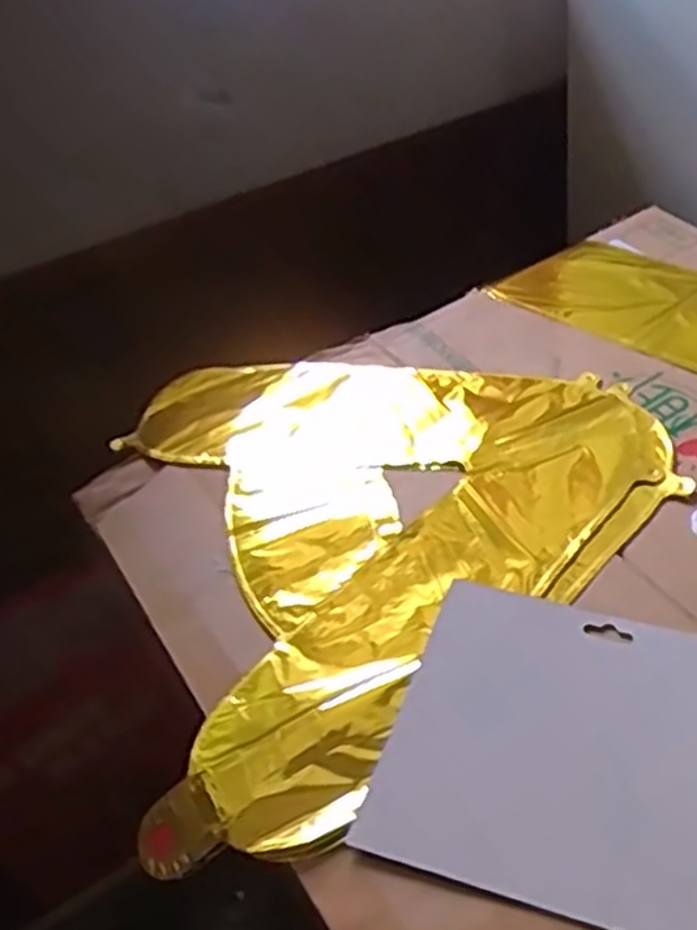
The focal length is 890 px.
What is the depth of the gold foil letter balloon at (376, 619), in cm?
59.3
